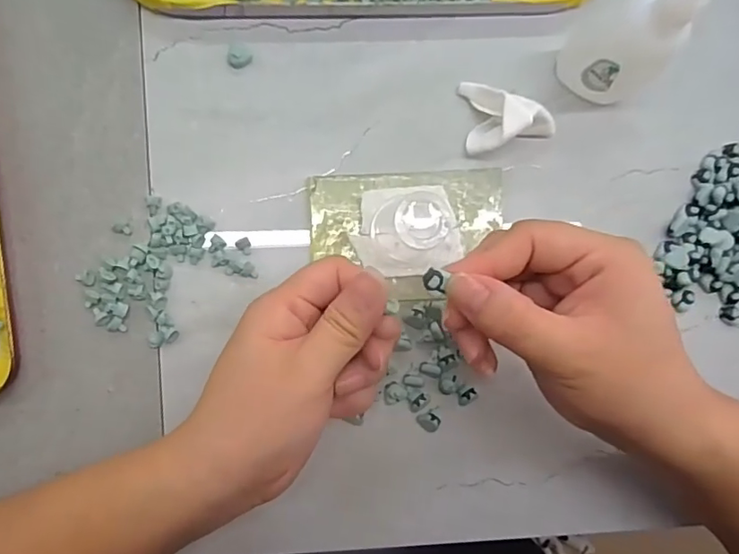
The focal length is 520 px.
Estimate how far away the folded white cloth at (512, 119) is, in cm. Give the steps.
Edge pixels: (468, 133), (555, 132)
Actual size ≈ 4.6 cm
Apparent size = √((555 − 468)² + (133 − 132)²) = 87 px
Depth = focal length × actual size ÷ apparent size = 520 × 4.6 ÷ 87 = 27.5 cm
